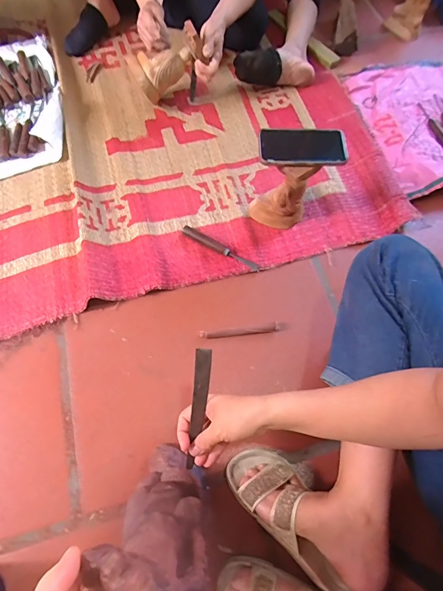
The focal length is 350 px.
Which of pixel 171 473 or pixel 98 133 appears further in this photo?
pixel 98 133

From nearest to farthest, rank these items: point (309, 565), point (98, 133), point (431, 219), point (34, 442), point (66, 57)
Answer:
point (309, 565) < point (34, 442) < point (431, 219) < point (98, 133) < point (66, 57)

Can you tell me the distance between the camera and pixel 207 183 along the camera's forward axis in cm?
79.6

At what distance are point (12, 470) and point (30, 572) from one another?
0.461 feet

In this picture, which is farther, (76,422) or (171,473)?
(76,422)

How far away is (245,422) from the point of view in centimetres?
41.6

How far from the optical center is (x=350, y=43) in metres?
0.933

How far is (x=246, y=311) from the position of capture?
0.666 m

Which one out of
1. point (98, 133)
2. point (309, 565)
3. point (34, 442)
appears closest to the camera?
point (309, 565)

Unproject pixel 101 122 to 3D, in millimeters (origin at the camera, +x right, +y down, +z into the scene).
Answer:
(-294, -423, 863)

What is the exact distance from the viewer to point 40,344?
0.634m

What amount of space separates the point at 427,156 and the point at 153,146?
0.639 metres

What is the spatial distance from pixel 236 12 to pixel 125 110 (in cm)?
33.7

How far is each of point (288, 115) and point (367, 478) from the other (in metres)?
0.806

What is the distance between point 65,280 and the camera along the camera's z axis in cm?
68.6

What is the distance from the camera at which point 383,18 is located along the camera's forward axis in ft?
3.284

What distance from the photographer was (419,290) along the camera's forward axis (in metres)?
0.440

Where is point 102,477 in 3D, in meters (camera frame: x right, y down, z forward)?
(-0.185, 0.283, 0.546)

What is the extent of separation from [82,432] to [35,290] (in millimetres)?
284

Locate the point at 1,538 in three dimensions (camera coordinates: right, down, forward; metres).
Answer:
(-0.320, 0.354, 0.513)

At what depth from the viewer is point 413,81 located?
896mm

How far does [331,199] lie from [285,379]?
413mm

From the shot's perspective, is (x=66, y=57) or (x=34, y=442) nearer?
(x=34, y=442)
